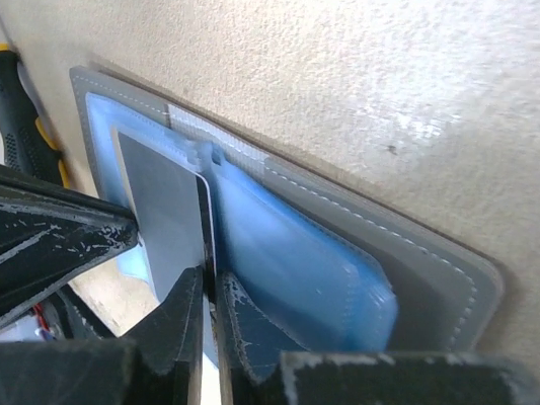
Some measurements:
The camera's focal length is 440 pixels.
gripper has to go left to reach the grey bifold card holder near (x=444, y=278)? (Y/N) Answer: N.
